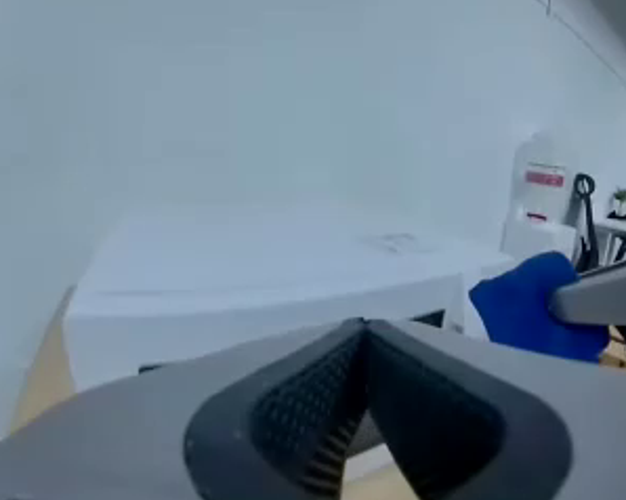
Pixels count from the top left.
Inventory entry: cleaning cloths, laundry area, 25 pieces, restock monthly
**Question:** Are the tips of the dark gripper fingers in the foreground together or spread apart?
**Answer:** Together at the tips

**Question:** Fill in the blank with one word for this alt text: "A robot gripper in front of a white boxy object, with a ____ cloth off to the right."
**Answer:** Blue

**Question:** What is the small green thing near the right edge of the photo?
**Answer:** It is a small plant.

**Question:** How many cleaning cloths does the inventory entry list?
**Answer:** 25 pieces

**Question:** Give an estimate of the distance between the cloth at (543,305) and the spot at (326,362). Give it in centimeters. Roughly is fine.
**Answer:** 17 centimeters.

